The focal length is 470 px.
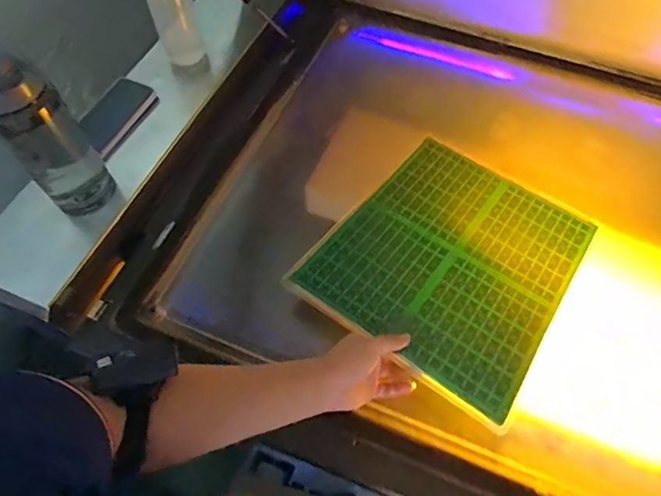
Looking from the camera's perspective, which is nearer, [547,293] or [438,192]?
[547,293]

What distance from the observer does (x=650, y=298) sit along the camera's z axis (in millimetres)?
1006

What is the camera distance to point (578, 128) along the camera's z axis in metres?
1.02

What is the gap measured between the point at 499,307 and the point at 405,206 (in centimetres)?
20.5

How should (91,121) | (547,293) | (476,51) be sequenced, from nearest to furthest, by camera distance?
(547,293), (91,121), (476,51)

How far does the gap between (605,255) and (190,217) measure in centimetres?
90.5

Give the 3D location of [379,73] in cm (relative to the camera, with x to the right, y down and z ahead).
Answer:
(10.4, -36.4, 99.0)

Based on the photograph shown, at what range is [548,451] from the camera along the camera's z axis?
2.350 feet

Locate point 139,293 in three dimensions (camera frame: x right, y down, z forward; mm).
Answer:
(-271, 65, 680)

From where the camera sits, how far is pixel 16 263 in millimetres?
661

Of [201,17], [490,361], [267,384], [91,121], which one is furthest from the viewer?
[201,17]

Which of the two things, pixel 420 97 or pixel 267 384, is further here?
pixel 420 97

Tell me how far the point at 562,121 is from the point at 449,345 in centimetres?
68.8

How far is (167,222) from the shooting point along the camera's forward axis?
2.451 feet

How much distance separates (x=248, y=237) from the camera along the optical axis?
0.96 m

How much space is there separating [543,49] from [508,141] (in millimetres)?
195

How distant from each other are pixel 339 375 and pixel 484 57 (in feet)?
2.59

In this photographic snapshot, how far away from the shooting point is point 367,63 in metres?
0.97

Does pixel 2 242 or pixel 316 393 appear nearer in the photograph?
pixel 316 393

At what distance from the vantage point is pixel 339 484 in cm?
126.4

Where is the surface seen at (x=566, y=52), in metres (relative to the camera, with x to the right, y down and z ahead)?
(0.481, -0.399, 0.955)

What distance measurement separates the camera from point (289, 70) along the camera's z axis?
2.846ft

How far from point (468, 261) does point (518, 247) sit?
0.09 metres
